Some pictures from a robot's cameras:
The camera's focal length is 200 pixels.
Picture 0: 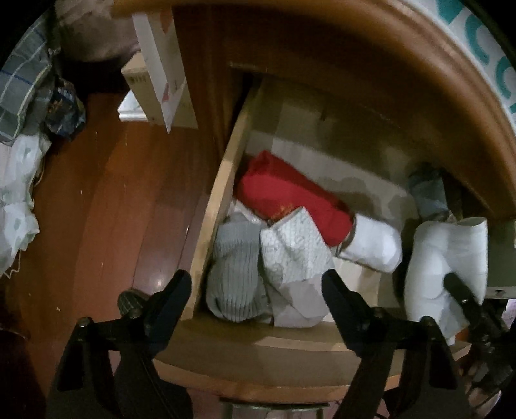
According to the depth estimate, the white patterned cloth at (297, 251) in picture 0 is 0.189 m from the camera.
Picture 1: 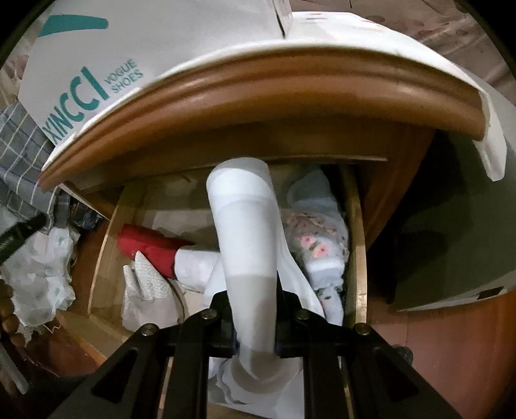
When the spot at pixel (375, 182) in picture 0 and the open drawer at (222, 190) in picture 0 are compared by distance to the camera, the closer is the open drawer at (222, 190) in picture 0.
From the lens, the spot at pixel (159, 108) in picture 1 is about 0.076 m away.
